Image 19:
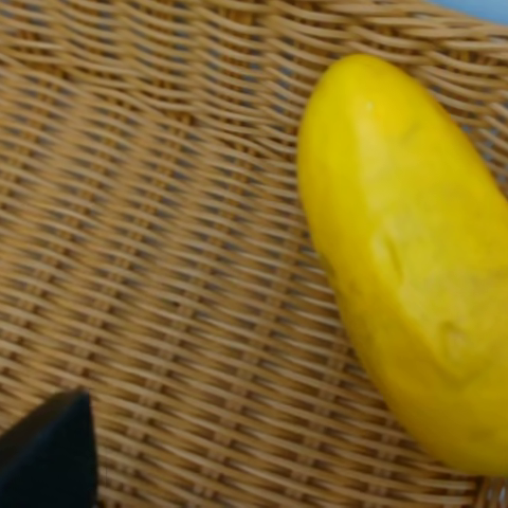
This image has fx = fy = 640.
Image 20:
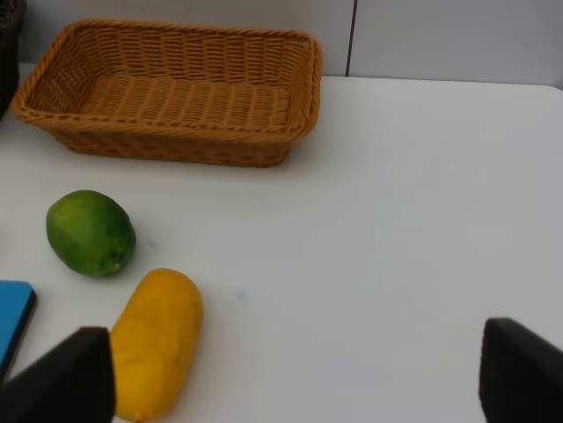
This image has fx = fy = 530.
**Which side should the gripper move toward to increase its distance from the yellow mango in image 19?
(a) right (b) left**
b

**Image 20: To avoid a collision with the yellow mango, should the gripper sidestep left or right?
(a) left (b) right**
b

